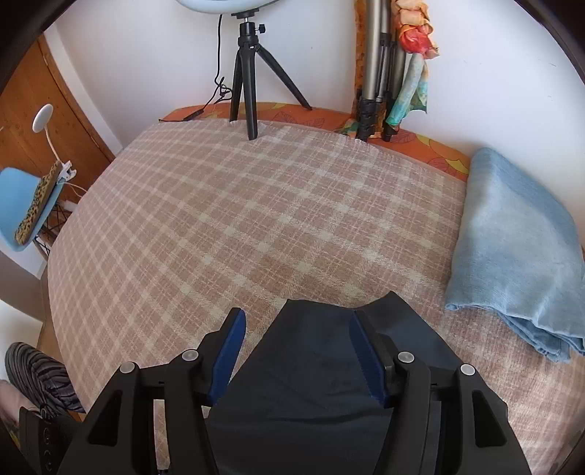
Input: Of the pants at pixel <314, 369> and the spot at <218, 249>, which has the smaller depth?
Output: the pants at pixel <314, 369>
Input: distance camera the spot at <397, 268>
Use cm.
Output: around 19.7 centimeters
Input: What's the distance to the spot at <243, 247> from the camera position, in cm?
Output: around 23.2 centimeters
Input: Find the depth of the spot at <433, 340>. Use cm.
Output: around 15.7 centimeters
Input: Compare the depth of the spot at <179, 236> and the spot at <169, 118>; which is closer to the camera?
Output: the spot at <179, 236>
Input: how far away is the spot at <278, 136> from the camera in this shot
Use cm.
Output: around 31.6 centimeters
